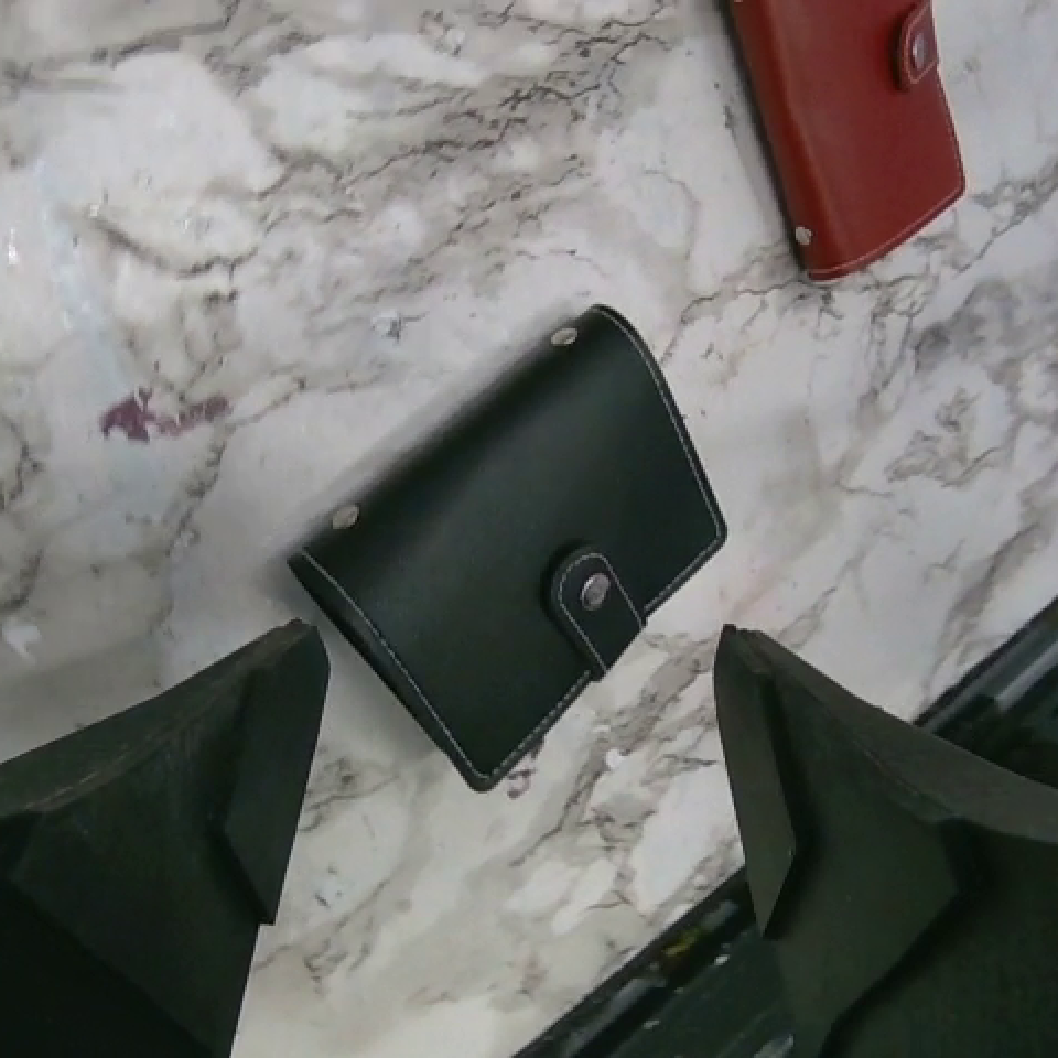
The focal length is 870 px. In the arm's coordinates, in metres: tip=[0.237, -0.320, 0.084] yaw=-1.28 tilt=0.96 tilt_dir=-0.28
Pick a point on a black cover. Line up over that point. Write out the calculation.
Black cover: pixel (565, 479)
Where the gripper would land: (384, 604)
Gap right in the picture: about 0.050 m
Gap up in the picture: about 0.026 m
Picture right, in the arm's axes = (cos(yaw), sin(yaw)) = (cos(-1.28), sin(-1.28)) = (0.287, -0.958)
Picture up, in the arm's axes = (-sin(yaw), cos(yaw)) = (0.958, 0.287)
Move = gap right * picture right + gap up * picture up = 0.050 * (0.287, -0.958) + 0.026 * (0.958, 0.287) = (0.039, -0.040) m
Target = tip + move = (0.237, -0.320) + (0.039, -0.040) = (0.276, -0.360) m
Distance to move = sqrt(0.039^2 + (-0.040)^2) = 0.056 m
Lined up already (within 0.02 m)? 0.056 >= 0.02, so no
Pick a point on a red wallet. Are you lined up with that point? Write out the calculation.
Red wallet: pixel (845, 71)
Where the gripper would land: (384, 604)
Gap right in the picture: about 0.152 m
Gap up in the picture: about 0.145 m
Picture right, in the arm's axes = (cos(yaw), sin(yaw)) = (cos(-1.28), sin(-1.28)) = (0.287, -0.958)
Picture up, in the arm's axes = (-sin(yaw), cos(yaw)) = (0.958, 0.287)
Move = gap right * picture right + gap up * picture up = 0.152 * (0.287, -0.958) + 0.145 * (0.958, 0.287) = (0.183, -0.104) m
Target = tip + move = (0.237, -0.320) + (0.183, -0.104) = (0.420, -0.424) m
Distance to move = sqrt(0.183^2 + (-0.104)^2) = 0.210 m
Lined up (within 0.02 m)? 0.210 >= 0.02, so no
